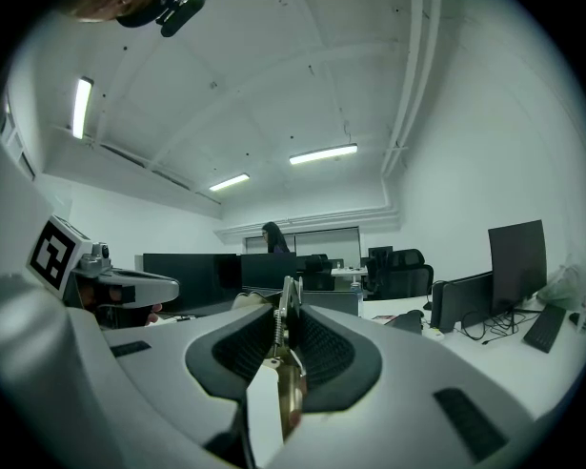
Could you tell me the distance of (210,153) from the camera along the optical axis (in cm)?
276.4

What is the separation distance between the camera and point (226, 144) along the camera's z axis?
257.3 cm

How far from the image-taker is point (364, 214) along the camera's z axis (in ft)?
10.43

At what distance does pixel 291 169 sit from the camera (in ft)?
11.61

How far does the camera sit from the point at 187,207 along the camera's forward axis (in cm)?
369.1

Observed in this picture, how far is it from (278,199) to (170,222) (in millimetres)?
3125

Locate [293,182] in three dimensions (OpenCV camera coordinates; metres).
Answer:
(0.003, -1.489, 3.964)

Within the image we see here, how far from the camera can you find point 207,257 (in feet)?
2.35

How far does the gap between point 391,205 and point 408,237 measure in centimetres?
80.7

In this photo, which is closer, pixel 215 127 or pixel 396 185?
pixel 215 127

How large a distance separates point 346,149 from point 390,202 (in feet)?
5.22

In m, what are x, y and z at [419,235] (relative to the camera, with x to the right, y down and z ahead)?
(2.368, 0.029, 2.182)

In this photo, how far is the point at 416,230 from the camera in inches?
89.72

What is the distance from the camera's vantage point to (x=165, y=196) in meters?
3.06

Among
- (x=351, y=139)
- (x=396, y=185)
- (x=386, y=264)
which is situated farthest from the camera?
(x=396, y=185)

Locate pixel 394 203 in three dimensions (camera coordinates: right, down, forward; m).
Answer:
(2.437, -0.744, 3.020)

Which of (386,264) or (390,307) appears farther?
(386,264)

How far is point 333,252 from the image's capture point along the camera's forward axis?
12.490 feet

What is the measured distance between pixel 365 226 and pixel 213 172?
4.29m

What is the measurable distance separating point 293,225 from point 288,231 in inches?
11.63

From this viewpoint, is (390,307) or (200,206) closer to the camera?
(390,307)

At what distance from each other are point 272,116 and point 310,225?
268.3 centimetres

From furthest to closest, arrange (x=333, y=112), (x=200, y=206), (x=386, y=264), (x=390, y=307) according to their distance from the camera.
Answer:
(x=200, y=206) > (x=333, y=112) > (x=386, y=264) > (x=390, y=307)
